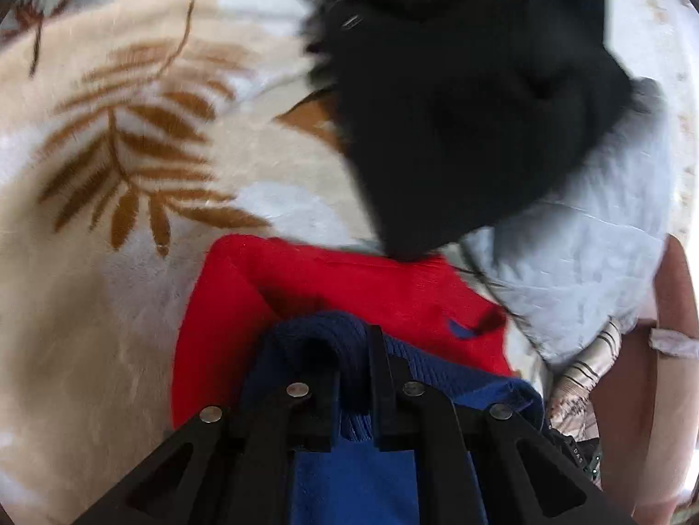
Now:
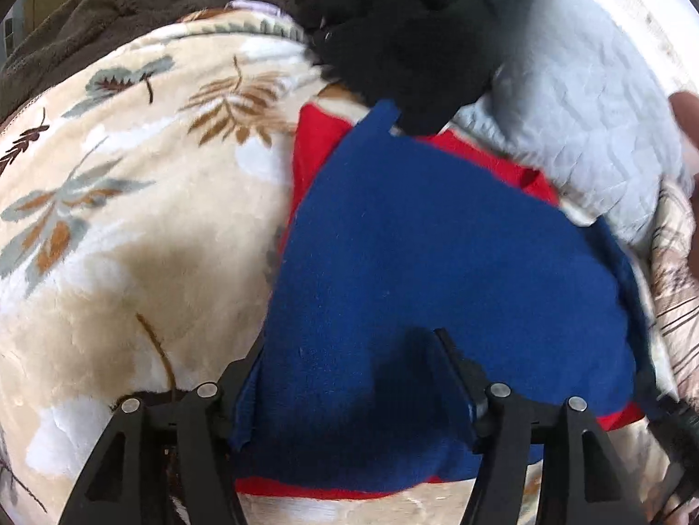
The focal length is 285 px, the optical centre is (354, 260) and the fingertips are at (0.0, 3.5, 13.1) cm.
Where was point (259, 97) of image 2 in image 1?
[180, 115]
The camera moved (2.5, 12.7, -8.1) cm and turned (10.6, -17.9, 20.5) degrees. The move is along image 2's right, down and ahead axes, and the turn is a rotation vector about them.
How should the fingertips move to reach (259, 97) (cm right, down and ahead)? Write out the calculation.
Same point in image 1: (180, 115)
Lens distortion: too large to triangulate
Estimated depth: about 21.9 cm
Right of the camera: about -8.7 cm
Down from the camera: about -14.9 cm
From the fingertips = (right, down, depth) - fingertips = (-8.7, -14.9, 21.9) - (0.0, 3.5, 13.1) = (-8.7, -18.4, 8.8) cm
Would closing now pinch that exact spot? no
